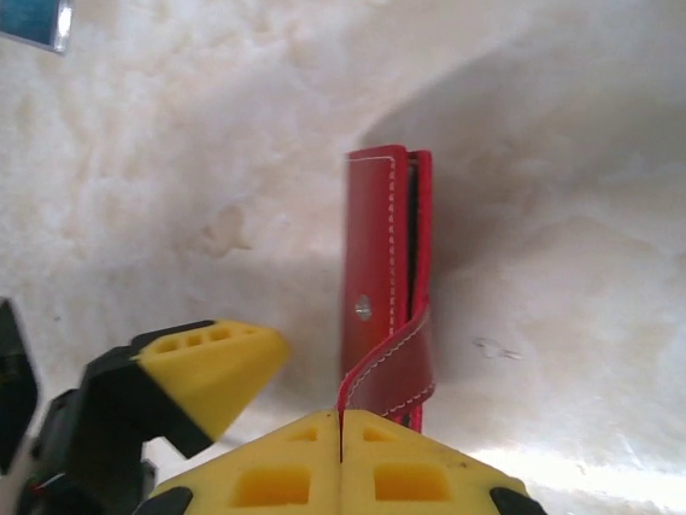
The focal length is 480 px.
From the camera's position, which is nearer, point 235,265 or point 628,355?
point 628,355

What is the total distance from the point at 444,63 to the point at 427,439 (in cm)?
14.3

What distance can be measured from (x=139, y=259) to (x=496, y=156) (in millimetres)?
262

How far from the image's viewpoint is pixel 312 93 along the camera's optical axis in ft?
0.713

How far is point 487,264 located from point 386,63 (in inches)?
3.55

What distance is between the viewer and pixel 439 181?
0.181 meters

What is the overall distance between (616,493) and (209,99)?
260 millimetres

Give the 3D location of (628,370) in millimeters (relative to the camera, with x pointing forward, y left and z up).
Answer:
(145, -88, -35)

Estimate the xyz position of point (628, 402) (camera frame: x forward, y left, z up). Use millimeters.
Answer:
(146, -88, -45)

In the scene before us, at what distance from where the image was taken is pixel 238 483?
0.068 metres

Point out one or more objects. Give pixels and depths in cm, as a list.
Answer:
- holder (382,263): 13.8 cm

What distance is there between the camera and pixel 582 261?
0.151 metres

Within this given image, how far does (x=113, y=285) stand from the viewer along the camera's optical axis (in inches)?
14.29

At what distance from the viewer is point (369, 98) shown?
0.197 metres

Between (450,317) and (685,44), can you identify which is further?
(450,317)

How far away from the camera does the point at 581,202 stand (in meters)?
0.150

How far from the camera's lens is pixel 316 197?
0.725 ft

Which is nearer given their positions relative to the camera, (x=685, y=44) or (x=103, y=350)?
(x=685, y=44)
